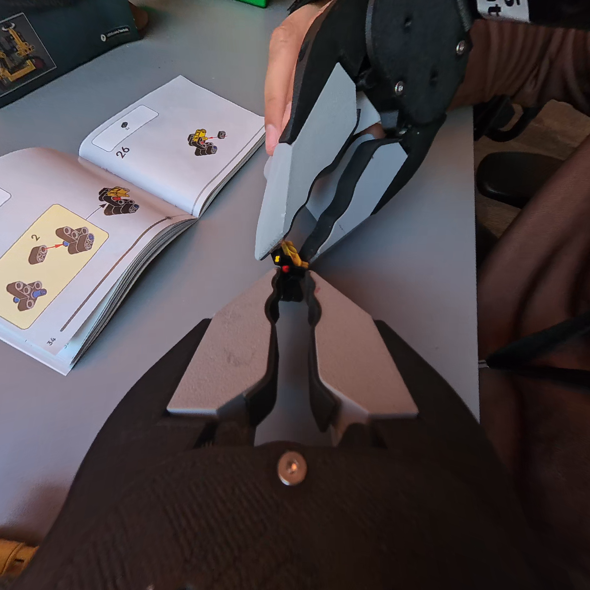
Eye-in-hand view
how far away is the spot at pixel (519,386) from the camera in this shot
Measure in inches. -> Approximately 7.4 in.
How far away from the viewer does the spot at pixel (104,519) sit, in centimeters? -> Approximately 4.3 cm.
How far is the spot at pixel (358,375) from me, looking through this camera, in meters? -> Approximately 0.073 m.
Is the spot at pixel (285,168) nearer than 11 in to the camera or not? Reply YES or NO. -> YES.
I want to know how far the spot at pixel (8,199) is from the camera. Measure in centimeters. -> Approximately 13.7 cm.
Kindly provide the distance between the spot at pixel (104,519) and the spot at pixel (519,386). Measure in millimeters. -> Approximately 253 mm.
